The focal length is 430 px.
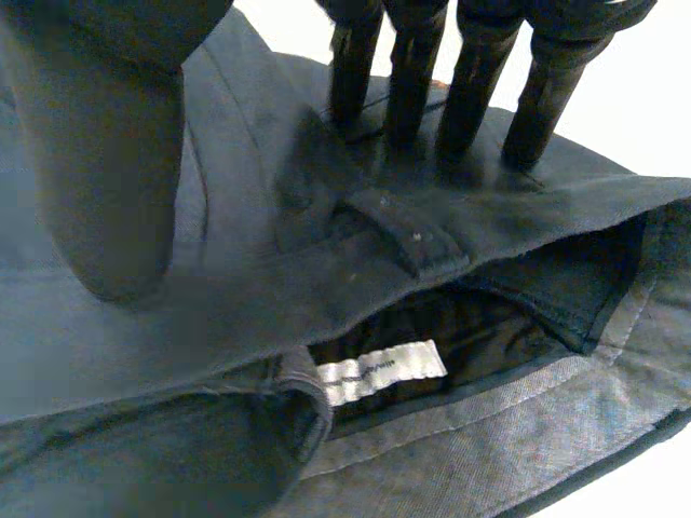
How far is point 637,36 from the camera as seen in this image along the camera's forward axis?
54.0 centimetres

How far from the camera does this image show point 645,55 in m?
0.55

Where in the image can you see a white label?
(383, 372)

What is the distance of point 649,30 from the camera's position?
0.54 metres
